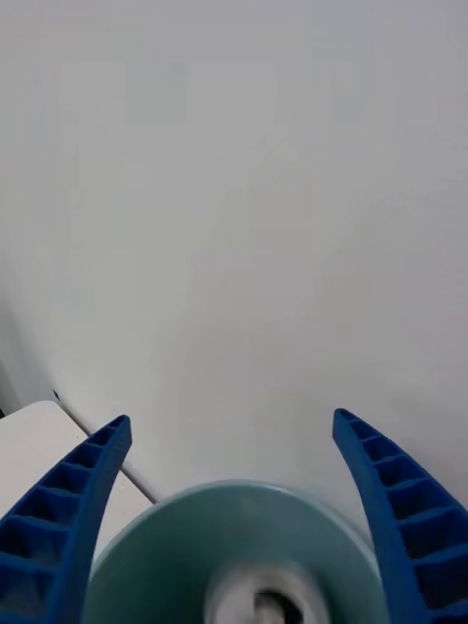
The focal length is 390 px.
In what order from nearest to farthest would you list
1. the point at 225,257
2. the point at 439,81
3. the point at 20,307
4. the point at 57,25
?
the point at 439,81
the point at 225,257
the point at 57,25
the point at 20,307

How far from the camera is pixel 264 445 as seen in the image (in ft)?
0.88

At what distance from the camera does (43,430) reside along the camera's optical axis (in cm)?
65.8

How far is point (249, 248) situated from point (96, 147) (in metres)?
0.16

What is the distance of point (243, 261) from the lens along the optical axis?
0.22 metres

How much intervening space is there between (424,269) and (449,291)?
1.2cm

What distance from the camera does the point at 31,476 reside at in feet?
1.86

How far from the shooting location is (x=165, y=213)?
254mm

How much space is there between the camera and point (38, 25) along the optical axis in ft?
0.93

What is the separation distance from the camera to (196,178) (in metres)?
0.22

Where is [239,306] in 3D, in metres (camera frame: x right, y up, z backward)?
(0.006, 0.005, -0.233)

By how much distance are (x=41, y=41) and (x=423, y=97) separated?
0.982ft

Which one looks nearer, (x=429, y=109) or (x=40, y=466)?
(x=429, y=109)

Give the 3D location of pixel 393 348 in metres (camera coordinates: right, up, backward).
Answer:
(0.071, -0.015, -0.167)

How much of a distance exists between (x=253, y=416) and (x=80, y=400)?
43.7cm

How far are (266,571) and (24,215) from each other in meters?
0.47

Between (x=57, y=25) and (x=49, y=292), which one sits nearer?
(x=57, y=25)

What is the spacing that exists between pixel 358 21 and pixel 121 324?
30.9 centimetres

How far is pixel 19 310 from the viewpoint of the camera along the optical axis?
0.71m

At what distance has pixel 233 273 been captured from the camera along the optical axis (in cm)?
22.6

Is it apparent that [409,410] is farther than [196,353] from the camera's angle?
No

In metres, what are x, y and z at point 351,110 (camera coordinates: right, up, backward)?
(0.046, 0.077, -0.143)

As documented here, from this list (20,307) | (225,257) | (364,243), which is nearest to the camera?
(364,243)
